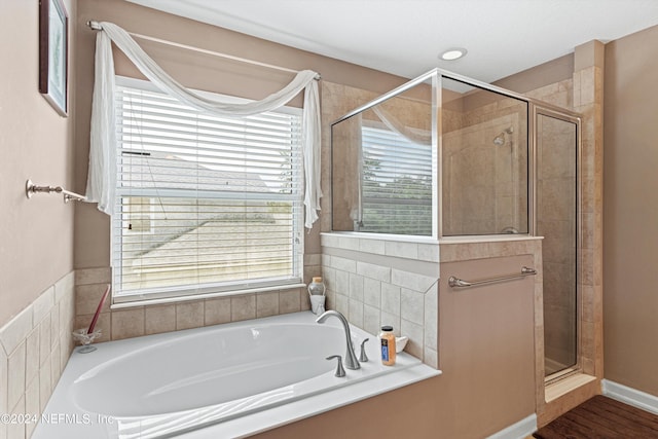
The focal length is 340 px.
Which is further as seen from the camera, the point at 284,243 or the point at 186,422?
the point at 284,243

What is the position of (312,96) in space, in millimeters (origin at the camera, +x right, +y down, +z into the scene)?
(-126, -913, 2518)

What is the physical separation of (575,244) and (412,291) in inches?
60.0

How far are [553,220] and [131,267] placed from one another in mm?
2822

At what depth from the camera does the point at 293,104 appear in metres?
2.54

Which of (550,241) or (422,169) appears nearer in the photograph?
(422,169)

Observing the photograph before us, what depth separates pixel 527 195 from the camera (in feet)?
7.15

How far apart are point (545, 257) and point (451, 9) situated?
1719 mm

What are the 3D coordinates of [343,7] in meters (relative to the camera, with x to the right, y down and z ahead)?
(0.09, -1.28, 2.06)

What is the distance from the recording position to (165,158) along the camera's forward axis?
2.14 meters

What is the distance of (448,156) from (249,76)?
146 centimetres

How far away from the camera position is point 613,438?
1965 millimetres

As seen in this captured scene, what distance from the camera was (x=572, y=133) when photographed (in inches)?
97.0

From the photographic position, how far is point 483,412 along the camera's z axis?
186cm

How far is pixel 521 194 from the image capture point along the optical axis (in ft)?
7.13

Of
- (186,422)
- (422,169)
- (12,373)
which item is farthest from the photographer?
(422,169)

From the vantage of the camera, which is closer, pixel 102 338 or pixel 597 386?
pixel 102 338

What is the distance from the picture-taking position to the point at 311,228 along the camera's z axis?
8.50ft

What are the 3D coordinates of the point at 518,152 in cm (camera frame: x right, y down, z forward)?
(122, -43, 219)

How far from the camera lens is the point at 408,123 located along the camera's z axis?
6.90 ft

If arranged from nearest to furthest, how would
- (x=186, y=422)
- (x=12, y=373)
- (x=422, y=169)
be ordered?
1. (x=12, y=373)
2. (x=186, y=422)
3. (x=422, y=169)

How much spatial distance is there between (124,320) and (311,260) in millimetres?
1264

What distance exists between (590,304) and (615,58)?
178 cm
